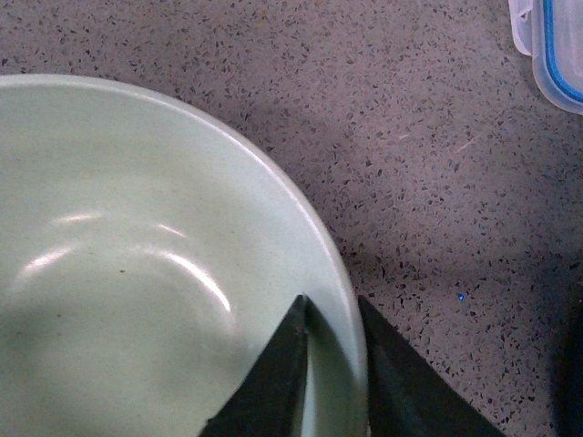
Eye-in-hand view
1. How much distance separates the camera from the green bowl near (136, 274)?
115 mm
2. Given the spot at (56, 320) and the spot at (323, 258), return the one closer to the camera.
the spot at (323, 258)
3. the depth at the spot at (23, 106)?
81 mm
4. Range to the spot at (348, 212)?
132 mm
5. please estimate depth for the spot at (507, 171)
145 mm
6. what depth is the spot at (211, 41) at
139 mm
